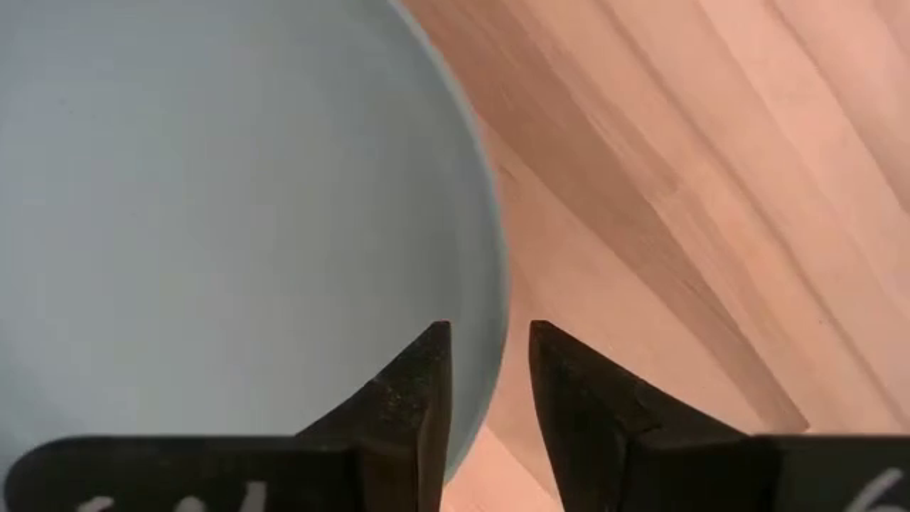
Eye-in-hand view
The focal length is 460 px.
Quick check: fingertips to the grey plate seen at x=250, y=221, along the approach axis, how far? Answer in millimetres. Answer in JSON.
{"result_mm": 52}
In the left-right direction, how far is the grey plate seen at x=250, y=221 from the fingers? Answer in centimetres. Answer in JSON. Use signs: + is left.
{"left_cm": 7.8}
